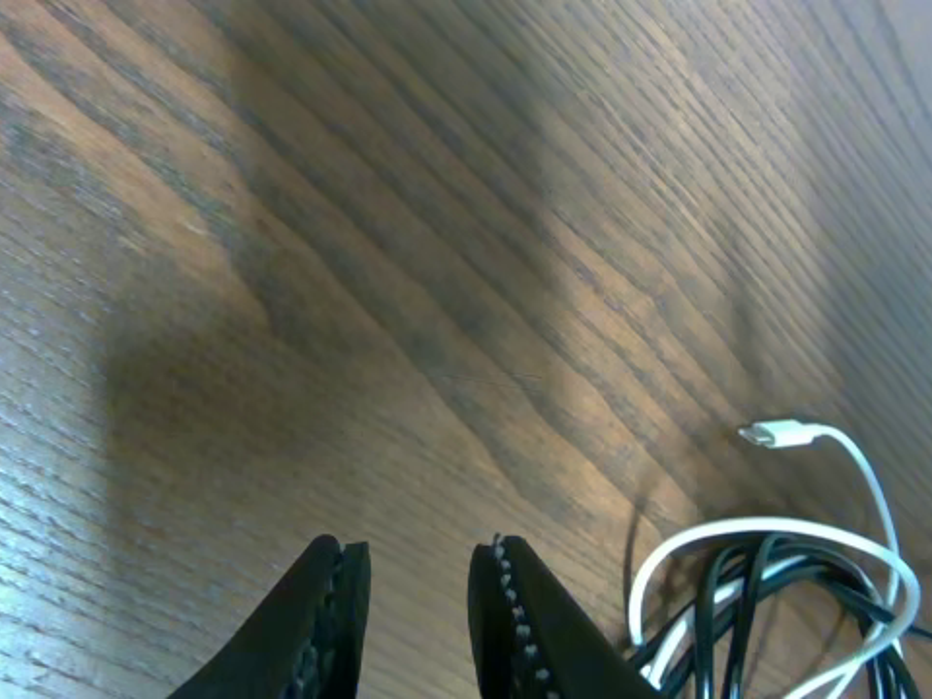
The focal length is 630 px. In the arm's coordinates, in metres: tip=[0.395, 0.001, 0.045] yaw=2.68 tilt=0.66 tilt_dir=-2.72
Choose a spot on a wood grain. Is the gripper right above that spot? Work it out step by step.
Wood grain: at (282, 270)
Where the gripper would land: (310, 502)
Offset right in the picture ≈ -0.007 m
Offset up in the picture ≈ 0.053 m
Picture right, in the arm's axes = (cos(yaw), sin(yaw)) = (cos(2.68), sin(2.68)) = (-0.895, 0.445)
Picture up, in the arm's axes = (-sin(yaw), cos(yaw)) = (-0.445, -0.895)
Move = offset right × picture right + offset up × picture up = -0.007 × (-0.895, 0.445) + 0.053 × (-0.445, -0.895) = (-0.017, -0.051) m
Target = tip + move = (0.395, 0.001) + (-0.017, -0.051) = (0.378, -0.050) m
Length of the move = √((-0.017)² + (-0.051)²) = 0.054 m
Lined up (within 0.02 m)? 0.054 ≥ 0.02, so no
